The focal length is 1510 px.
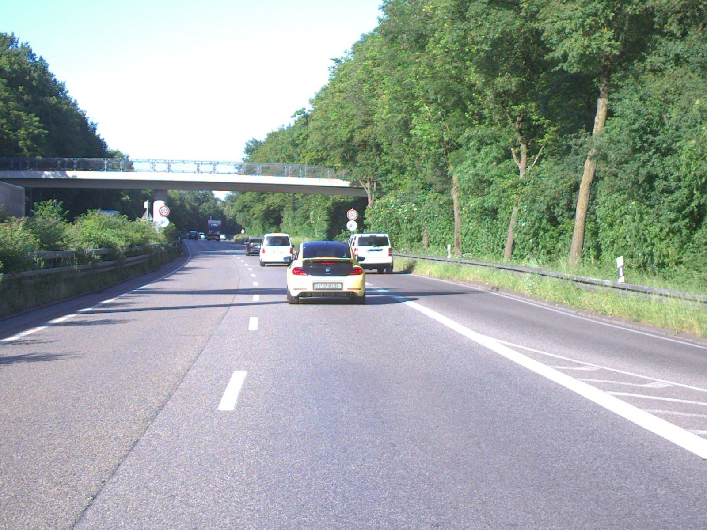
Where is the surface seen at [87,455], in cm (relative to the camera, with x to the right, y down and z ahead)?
(-184, 131, 1051)

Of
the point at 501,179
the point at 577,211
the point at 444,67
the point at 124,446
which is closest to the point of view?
the point at 124,446

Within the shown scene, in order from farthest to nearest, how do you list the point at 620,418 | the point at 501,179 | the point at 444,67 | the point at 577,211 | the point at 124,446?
1. the point at 501,179
2. the point at 444,67
3. the point at 577,211
4. the point at 620,418
5. the point at 124,446

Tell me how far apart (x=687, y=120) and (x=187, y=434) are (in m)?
28.1

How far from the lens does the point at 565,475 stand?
977 cm

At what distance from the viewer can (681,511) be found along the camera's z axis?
8574mm

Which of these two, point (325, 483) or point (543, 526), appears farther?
point (325, 483)

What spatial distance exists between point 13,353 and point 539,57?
40.9 metres

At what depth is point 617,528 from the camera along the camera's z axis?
8.04m

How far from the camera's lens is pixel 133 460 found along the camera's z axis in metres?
10.3

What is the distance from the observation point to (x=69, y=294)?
115ft

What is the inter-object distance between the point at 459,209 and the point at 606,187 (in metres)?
26.8

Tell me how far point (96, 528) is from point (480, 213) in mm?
58226

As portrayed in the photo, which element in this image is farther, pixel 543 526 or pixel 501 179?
pixel 501 179

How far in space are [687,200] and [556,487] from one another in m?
27.7

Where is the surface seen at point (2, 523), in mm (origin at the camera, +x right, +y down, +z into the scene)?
(-1880, 1378, 8134)

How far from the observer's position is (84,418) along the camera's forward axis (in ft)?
41.6

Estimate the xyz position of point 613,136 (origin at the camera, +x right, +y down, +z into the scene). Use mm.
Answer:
(7170, -3523, 41748)

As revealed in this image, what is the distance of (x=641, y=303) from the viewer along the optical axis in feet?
100.0

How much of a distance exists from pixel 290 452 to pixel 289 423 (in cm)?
171

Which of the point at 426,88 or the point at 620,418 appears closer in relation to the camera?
the point at 620,418

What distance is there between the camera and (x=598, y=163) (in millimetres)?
49995

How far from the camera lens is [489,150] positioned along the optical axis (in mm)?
63978
